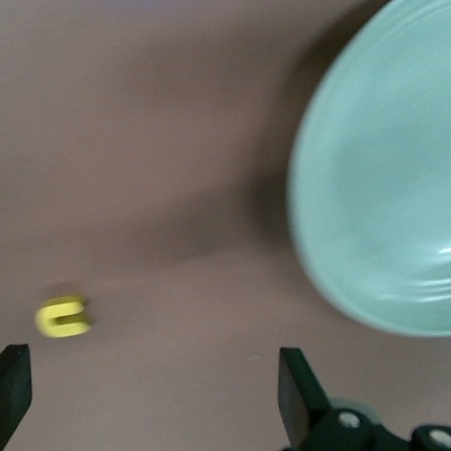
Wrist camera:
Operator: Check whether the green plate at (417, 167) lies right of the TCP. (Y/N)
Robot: Y.
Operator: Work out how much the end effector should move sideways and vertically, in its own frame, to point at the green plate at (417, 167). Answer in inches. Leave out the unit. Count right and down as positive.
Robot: (5.2, -2.7)
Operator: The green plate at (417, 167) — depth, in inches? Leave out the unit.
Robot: 9.0
